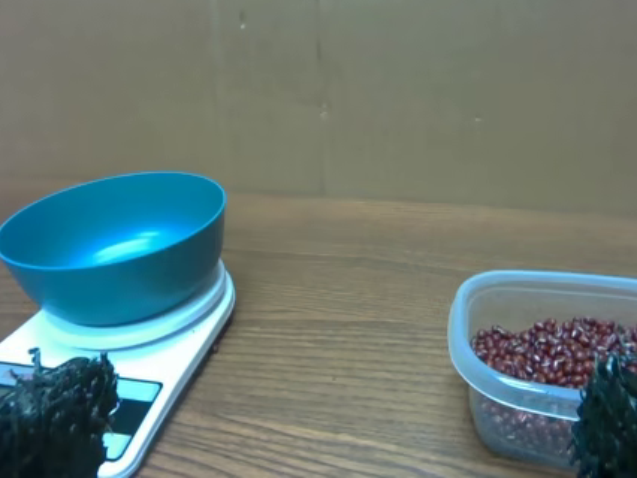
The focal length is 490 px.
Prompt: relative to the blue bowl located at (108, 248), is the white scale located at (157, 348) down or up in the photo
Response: down

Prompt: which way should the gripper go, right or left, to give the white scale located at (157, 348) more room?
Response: right

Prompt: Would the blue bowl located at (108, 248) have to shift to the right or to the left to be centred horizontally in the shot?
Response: right

